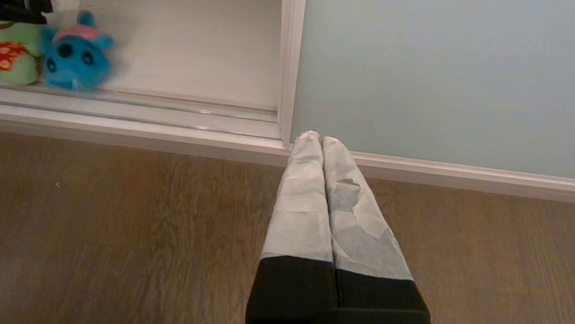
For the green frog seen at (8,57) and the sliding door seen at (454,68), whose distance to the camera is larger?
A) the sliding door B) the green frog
B) the green frog
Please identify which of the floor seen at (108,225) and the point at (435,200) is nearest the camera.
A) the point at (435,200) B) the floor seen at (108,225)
B) the floor seen at (108,225)
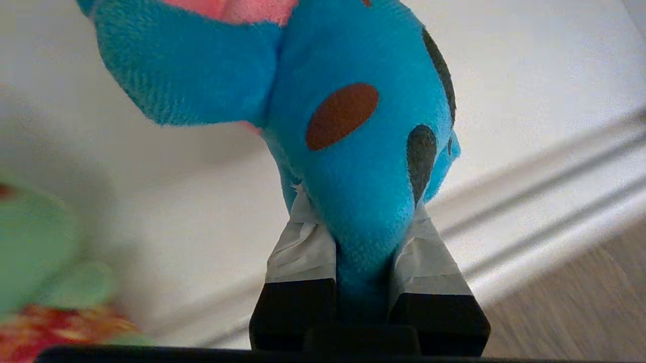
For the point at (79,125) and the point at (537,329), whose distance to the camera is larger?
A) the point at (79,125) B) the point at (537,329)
B) the point at (537,329)
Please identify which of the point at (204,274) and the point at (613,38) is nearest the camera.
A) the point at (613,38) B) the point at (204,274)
B) the point at (204,274)
